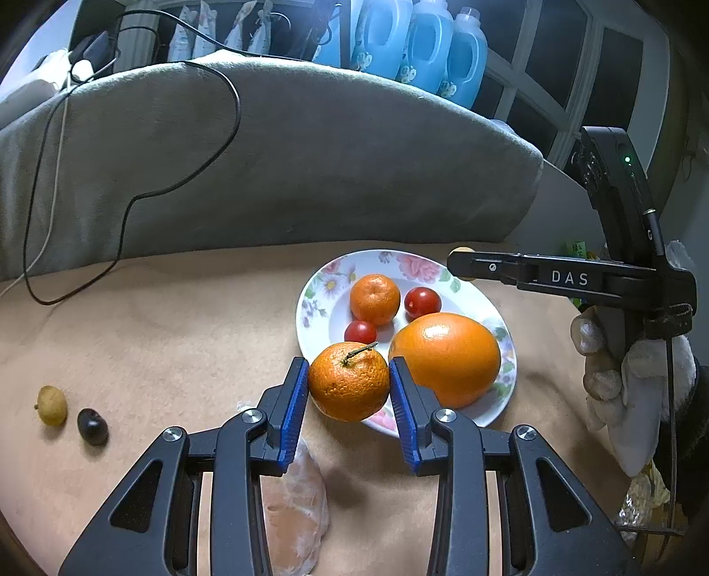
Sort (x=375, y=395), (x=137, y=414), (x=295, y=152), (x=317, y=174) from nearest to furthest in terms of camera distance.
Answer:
(x=375, y=395)
(x=137, y=414)
(x=295, y=152)
(x=317, y=174)

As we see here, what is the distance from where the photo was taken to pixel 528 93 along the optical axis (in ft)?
3.03

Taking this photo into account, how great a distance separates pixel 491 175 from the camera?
305 millimetres

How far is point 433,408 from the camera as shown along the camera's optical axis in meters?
0.08

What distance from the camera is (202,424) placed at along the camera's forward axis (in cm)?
13.8

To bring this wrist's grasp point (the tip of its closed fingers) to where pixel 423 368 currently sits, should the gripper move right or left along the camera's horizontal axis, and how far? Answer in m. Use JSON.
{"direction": "right", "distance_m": 0.043}

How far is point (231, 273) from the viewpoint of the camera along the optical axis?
0.24 metres

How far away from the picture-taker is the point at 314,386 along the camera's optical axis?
10.8 centimetres

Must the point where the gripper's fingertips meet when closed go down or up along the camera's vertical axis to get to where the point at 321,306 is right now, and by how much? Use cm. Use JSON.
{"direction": "up", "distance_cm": 2.6}

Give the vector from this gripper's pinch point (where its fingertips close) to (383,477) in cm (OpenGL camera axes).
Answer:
(2.1, -7.6, -0.8)

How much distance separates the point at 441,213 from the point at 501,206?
112 mm

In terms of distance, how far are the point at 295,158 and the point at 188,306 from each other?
0.16m

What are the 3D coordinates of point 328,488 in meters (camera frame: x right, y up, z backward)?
(-0.012, -0.112, -0.129)

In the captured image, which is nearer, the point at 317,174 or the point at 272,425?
the point at 272,425

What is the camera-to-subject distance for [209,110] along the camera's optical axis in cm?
16.2

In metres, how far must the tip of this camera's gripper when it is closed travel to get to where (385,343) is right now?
0.09

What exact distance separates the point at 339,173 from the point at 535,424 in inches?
11.67

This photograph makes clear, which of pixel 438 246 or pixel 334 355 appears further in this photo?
pixel 438 246

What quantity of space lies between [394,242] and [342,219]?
8.2 cm

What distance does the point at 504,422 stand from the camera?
17.5 centimetres

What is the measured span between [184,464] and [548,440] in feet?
0.83

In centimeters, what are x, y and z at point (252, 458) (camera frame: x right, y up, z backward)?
(-2.6, -4.5, -6.1)

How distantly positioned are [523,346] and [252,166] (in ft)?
1.06

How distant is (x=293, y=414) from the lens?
0.265ft

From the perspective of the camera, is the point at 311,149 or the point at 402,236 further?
the point at 402,236

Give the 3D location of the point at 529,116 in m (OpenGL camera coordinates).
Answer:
(1.023, 1.016, -1.046)

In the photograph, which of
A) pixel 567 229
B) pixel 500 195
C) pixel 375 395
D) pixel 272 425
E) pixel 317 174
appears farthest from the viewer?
pixel 567 229
